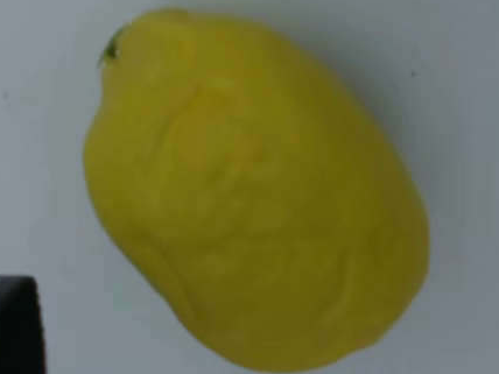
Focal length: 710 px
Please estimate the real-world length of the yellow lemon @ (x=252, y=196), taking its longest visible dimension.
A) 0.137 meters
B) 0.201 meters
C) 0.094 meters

C) 0.094 meters

